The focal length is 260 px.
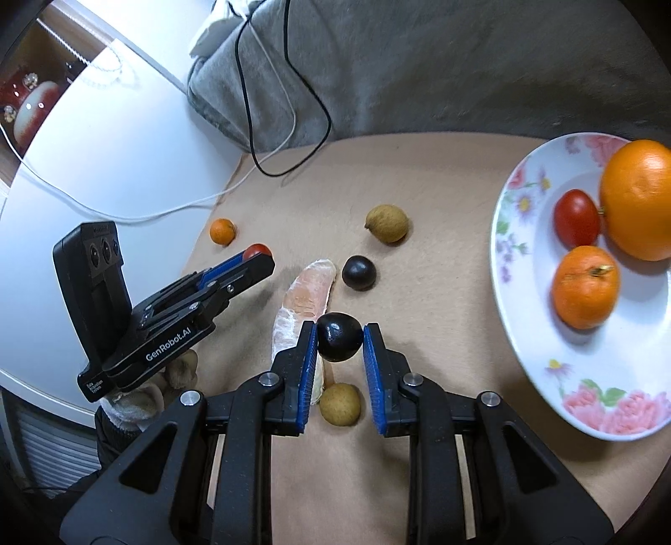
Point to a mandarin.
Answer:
(585, 285)

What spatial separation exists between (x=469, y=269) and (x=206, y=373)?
0.889 ft

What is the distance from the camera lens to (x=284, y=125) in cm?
31.8

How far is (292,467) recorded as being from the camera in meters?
0.143

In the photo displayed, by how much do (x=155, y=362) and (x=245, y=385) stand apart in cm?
8.3

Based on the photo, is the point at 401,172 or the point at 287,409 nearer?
the point at 287,409

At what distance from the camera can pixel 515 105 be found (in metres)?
0.134

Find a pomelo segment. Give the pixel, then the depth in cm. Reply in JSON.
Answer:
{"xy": [308, 289], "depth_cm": 19.1}

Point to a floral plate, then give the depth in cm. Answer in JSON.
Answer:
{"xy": [533, 336], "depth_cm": 8.9}

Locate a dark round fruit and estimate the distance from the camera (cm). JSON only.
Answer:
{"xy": [340, 336], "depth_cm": 11.6}

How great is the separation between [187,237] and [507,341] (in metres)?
0.459

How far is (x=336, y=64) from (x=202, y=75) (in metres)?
0.214

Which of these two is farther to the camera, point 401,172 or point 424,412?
point 401,172

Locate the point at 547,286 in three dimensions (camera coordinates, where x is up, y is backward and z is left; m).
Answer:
(-0.012, -0.104, -0.112)

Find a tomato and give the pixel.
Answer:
(577, 217)

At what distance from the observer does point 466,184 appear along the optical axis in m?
0.169

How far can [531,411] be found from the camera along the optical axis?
0.288 ft

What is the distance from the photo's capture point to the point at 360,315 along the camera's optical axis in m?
0.175

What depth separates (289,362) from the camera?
91 millimetres

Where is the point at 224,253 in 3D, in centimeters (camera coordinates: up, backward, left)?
(1.5, -32.6, 15.1)

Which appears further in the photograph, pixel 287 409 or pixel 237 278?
pixel 237 278

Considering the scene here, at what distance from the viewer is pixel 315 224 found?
0.799 feet
